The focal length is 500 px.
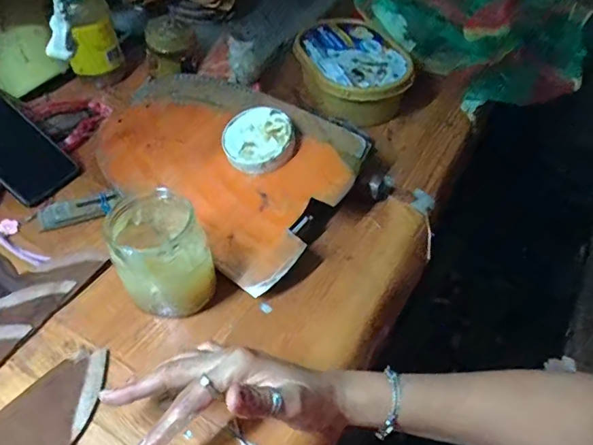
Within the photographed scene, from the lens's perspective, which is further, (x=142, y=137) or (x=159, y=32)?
(x=159, y=32)

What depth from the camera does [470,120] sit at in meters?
0.668

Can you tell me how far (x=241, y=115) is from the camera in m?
0.568

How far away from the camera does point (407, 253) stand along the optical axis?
53.1 centimetres

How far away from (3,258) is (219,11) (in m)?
0.496

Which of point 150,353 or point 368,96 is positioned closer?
point 150,353

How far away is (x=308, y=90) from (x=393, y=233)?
0.267 meters

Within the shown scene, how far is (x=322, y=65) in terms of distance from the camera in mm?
658

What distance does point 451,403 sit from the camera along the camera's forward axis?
14.72 inches

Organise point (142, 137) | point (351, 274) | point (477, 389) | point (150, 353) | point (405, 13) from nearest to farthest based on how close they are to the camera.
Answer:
point (477, 389) → point (150, 353) → point (351, 274) → point (142, 137) → point (405, 13)

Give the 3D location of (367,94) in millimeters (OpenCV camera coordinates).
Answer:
(88, -159, 617)

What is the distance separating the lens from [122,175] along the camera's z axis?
0.574 m

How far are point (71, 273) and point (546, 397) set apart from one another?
0.433 m

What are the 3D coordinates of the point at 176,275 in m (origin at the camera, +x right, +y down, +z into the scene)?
(-0.099, 0.044, 0.412)

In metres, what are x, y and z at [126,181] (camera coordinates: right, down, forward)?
(-0.194, -0.047, 0.565)

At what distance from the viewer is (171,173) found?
0.551 metres

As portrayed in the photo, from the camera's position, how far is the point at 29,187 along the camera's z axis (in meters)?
0.590

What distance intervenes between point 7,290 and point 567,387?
0.504 metres

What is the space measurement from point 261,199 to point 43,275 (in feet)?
0.745

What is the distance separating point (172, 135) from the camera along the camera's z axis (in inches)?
23.36

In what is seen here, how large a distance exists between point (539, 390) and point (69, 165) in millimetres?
546

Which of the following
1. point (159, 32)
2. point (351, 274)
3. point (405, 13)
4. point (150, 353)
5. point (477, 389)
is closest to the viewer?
point (477, 389)

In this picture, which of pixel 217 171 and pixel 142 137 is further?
pixel 142 137
